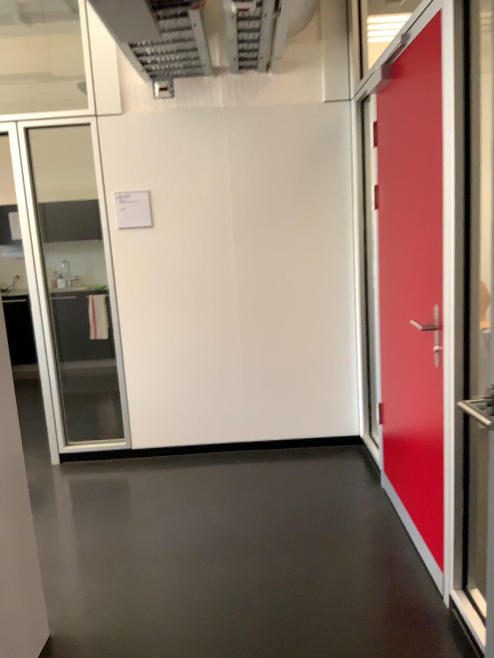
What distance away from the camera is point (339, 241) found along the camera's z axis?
11.2ft

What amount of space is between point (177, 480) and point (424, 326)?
1802 millimetres

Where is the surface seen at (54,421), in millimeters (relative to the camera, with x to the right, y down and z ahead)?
(-1251, 610, 3562)

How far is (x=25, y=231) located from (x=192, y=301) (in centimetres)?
110

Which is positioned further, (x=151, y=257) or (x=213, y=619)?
(x=151, y=257)

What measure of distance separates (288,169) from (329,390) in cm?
141

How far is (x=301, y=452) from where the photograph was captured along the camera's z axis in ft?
11.6

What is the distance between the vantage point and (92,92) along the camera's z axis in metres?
3.22

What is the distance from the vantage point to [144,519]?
2.82 meters

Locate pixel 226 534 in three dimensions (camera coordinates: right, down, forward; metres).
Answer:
(-0.10, 0.99, 2.63)

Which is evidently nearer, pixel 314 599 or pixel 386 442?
pixel 314 599

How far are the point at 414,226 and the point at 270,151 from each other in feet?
4.63

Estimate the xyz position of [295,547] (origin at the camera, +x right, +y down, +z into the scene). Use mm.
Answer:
(215, 992, 2484)

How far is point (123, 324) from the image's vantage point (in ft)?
11.3

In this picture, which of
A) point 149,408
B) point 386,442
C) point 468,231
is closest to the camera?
point 468,231

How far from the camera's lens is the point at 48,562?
98.6 inches

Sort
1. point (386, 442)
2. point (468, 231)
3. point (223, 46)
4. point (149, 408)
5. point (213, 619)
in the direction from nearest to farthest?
point (468, 231) → point (213, 619) → point (386, 442) → point (223, 46) → point (149, 408)

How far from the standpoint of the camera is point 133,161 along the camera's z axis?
3.30 meters

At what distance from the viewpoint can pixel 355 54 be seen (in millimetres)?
3152

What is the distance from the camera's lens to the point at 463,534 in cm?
194

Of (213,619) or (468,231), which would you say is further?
(213,619)

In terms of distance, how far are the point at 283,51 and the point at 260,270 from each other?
4.17 feet

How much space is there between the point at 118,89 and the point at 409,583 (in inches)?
116
